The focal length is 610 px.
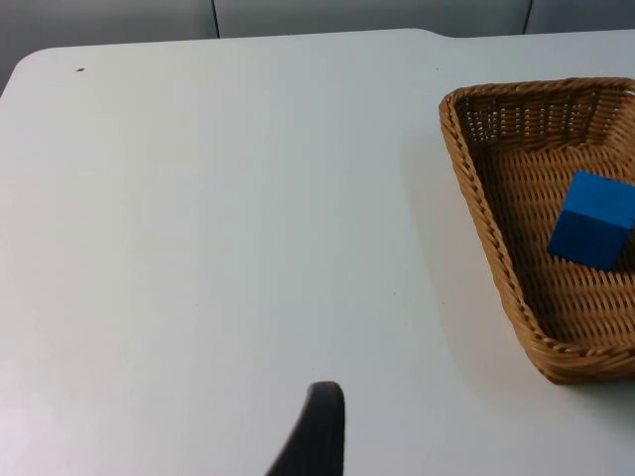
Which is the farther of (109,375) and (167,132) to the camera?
(167,132)

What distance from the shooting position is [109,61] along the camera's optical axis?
764mm

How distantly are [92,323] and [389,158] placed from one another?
0.322 m

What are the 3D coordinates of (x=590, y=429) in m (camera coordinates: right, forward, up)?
(0.184, 0.421, -0.124)

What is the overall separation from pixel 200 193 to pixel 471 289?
273 millimetres

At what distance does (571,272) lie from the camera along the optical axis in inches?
19.73

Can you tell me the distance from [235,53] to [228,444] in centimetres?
51.4

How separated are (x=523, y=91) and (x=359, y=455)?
0.370 meters

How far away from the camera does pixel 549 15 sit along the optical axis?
2.695ft

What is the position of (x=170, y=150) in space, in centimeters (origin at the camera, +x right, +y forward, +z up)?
(-15.9, 64.2, 10.4)

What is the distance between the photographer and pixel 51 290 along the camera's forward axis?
1.718 ft

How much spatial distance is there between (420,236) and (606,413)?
20.5 cm

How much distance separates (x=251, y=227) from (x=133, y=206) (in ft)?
0.396

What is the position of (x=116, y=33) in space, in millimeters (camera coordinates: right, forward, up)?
(-283, 849, 299)

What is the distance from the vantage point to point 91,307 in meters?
0.509

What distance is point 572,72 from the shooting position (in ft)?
2.314

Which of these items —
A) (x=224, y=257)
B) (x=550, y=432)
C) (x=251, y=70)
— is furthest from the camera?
(x=251, y=70)

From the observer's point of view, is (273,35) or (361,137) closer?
(361,137)

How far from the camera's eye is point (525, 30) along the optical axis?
0.838m

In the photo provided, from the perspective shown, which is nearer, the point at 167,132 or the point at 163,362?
the point at 163,362

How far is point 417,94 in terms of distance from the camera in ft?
2.267

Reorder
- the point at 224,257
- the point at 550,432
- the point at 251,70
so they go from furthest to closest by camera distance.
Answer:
1. the point at 251,70
2. the point at 224,257
3. the point at 550,432

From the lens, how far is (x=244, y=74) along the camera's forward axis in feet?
2.408
